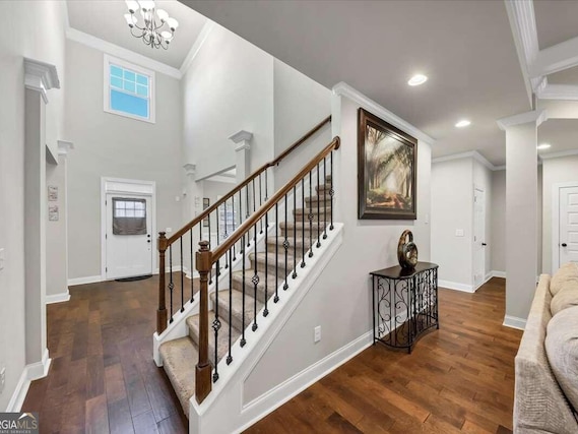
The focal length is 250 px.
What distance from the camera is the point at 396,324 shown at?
3040mm

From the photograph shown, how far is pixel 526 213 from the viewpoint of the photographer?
2.90 metres

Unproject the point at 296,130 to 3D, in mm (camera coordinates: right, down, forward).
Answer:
(115, -1261, 3699)

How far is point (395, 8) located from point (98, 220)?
6552mm

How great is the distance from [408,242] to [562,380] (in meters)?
2.07

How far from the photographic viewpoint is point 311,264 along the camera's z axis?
2.06 metres

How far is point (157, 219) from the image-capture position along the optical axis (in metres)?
6.40

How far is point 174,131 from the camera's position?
6.88m

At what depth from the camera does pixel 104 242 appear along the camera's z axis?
5750 mm

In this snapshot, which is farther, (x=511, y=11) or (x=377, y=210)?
(x=377, y=210)

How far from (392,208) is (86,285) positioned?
608cm

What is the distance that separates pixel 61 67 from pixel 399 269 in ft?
21.8

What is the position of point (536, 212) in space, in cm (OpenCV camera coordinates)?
(292, -5, 286)

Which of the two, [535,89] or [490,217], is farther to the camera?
[490,217]

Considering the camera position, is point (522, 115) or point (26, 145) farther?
point (522, 115)

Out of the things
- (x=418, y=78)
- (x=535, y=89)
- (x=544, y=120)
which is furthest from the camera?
(x=544, y=120)

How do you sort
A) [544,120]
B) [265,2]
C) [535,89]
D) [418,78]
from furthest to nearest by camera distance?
[544,120]
[535,89]
[418,78]
[265,2]

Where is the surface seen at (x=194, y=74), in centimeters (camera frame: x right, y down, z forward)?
(-229, -348, 630)

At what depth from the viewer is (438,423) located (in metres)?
1.62

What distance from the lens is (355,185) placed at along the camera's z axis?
2.48 metres

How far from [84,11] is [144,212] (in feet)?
13.7

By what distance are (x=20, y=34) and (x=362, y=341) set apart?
4.20 metres

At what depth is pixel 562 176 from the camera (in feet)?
14.8
